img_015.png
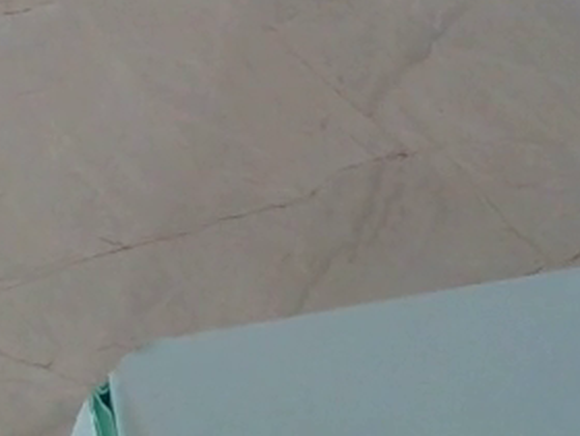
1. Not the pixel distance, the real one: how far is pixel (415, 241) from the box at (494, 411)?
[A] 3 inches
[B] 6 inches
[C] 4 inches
[B] 6 inches
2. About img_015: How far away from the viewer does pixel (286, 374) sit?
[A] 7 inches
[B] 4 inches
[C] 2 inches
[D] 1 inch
[B] 4 inches
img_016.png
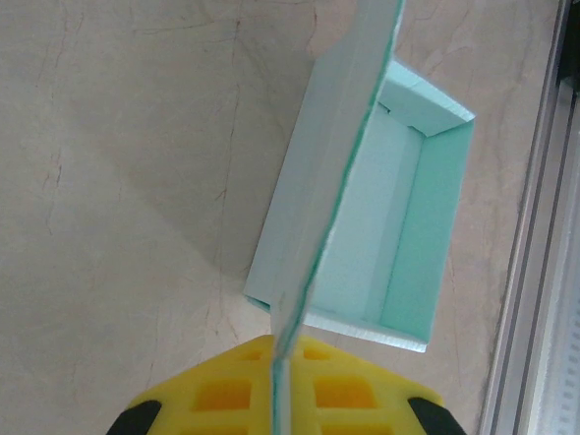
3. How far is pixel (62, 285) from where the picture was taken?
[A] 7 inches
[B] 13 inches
[A] 7 inches
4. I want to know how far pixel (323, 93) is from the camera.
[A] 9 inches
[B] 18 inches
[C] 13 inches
[A] 9 inches
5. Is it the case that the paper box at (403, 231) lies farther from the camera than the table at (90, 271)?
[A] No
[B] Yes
[B] Yes
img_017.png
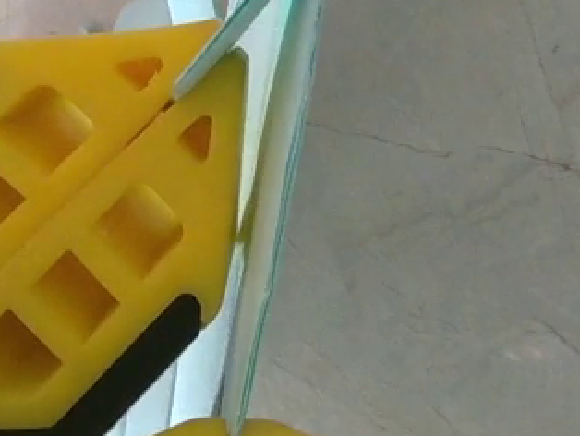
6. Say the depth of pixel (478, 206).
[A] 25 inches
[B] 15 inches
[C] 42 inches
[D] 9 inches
[D] 9 inches
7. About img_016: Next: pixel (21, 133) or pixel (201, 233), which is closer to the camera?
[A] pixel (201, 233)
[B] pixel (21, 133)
[B] pixel (21, 133)
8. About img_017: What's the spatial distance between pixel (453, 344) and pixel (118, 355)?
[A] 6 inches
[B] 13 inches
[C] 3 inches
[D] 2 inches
[A] 6 inches
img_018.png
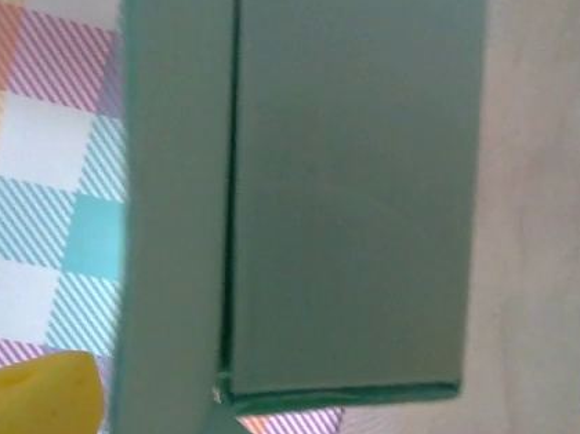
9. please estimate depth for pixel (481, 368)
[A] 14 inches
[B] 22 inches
[A] 14 inches
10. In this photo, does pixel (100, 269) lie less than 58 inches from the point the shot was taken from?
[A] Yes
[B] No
[A] Yes
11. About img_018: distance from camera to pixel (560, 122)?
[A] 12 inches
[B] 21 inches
[A] 12 inches
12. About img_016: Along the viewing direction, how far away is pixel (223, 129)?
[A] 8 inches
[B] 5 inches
[A] 8 inches
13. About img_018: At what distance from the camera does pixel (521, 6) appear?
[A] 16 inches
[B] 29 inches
[A] 16 inches
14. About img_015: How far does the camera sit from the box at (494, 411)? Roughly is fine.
4 inches
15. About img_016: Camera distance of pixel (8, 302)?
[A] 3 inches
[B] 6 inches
[B] 6 inches
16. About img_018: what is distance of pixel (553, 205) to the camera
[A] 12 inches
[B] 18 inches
[A] 12 inches
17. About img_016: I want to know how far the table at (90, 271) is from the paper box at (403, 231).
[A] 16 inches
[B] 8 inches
[B] 8 inches
